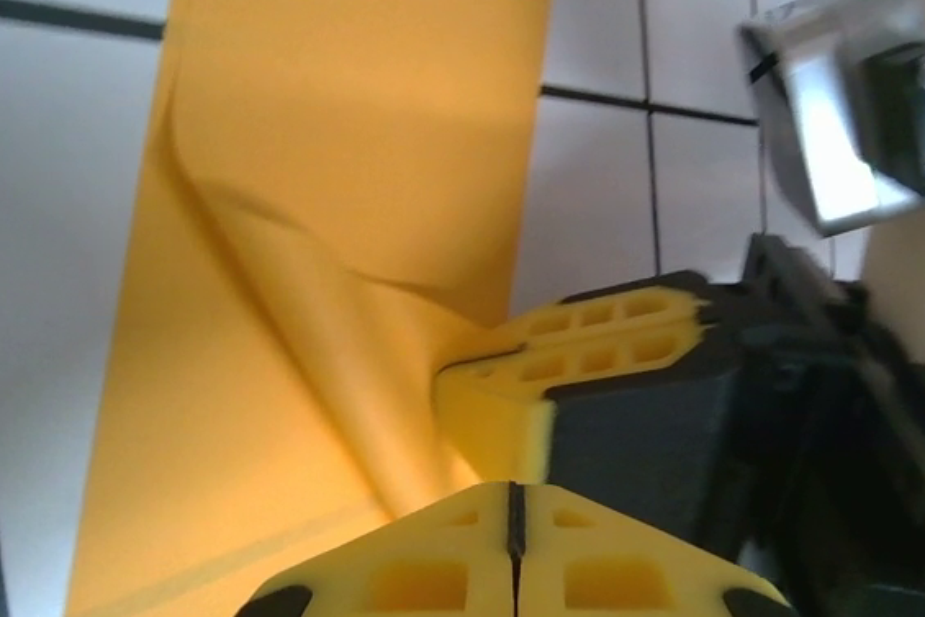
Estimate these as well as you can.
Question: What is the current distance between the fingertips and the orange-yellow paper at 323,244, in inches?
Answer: 2.9

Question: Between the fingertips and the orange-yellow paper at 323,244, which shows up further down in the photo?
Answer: the fingertips

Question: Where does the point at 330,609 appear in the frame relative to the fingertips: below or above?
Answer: below

